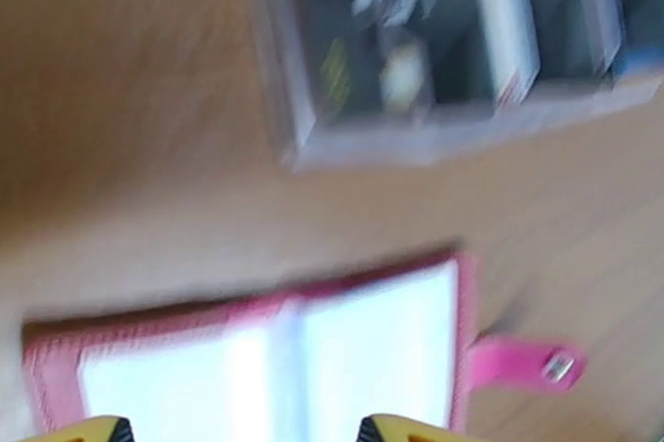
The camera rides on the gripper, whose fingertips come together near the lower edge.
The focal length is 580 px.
Sideways distance, fingertips to the wallet located at [279, 374] (inches)?
right: 0.2 in
Quick check: fingertips to the wallet located at [279, 374], along the approach axis, how far?
Options: 1.2 in | 2.3 in
2.3 in
